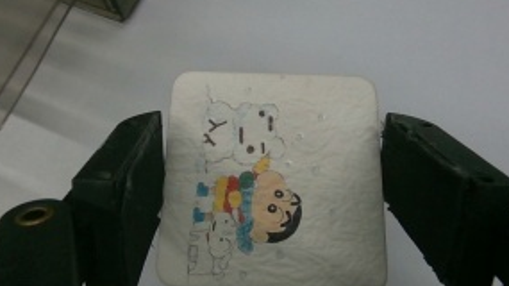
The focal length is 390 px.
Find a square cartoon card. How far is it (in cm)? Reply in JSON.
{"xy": [272, 215], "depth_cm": 8.5}
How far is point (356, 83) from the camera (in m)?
0.093
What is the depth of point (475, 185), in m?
0.063
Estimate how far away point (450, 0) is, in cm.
18.4
